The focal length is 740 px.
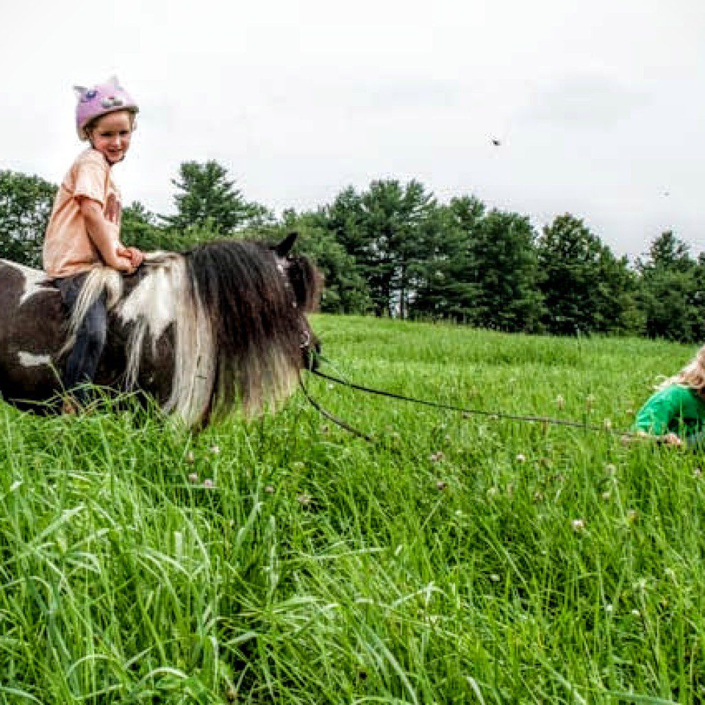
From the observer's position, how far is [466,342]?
547 inches

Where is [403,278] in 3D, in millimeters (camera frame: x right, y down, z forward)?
(4725, -6911, 68812)

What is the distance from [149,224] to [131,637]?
58.8 m

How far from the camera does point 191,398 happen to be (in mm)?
3699

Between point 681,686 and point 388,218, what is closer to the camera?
point 681,686

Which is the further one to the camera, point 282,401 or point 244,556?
point 282,401

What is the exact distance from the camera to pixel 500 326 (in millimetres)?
63625

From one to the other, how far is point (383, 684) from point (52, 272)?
9.82 ft

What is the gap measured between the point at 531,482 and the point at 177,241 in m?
51.3

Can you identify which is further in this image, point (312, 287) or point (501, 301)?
point (501, 301)

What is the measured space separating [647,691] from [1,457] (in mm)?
2109

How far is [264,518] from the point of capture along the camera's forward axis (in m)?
2.46

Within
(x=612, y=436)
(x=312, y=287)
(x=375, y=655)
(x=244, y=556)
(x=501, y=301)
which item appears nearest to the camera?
(x=375, y=655)

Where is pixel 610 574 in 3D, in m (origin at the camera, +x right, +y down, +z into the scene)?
(0.81, 0.70, 2.31)

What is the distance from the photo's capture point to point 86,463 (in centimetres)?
290

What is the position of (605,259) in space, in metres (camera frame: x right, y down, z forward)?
(23.20, -8.49, 67.56)

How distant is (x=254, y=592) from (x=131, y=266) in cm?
229

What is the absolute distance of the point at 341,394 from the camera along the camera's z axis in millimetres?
6141

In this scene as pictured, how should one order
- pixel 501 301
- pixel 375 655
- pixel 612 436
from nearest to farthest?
1. pixel 375 655
2. pixel 612 436
3. pixel 501 301

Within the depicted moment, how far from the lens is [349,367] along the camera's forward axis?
9.14 m

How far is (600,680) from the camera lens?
1.61 meters

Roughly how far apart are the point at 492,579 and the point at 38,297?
8.83 ft

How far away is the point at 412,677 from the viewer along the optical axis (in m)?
1.67
